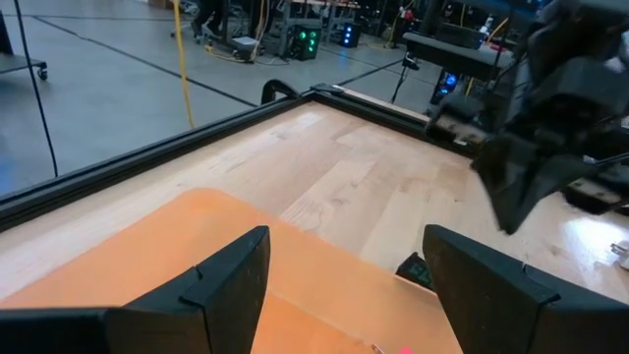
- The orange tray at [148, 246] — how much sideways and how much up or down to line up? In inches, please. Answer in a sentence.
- Along its own axes, the gripper should go toward the orange tray at [148, 246] by 6.1 inches to the left and 3.5 inches down.
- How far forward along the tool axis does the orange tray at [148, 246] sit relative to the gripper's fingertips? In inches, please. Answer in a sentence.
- Along where the gripper points, the separation between its tips and the orange tray at [148, 246] is 5.4 inches.
